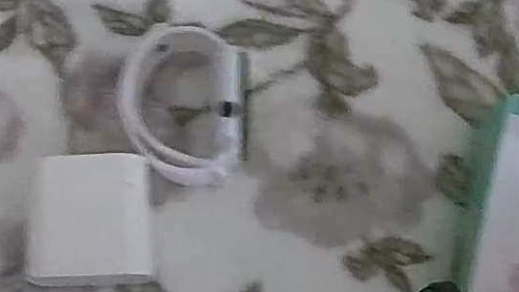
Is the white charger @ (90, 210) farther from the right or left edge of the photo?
right
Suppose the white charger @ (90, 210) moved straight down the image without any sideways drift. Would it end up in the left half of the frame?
yes
